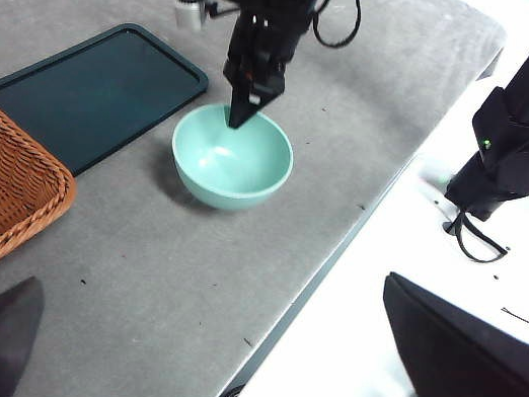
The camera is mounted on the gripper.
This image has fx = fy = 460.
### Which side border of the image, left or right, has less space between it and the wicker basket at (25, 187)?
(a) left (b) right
a

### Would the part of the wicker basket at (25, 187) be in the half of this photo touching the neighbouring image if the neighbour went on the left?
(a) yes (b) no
a

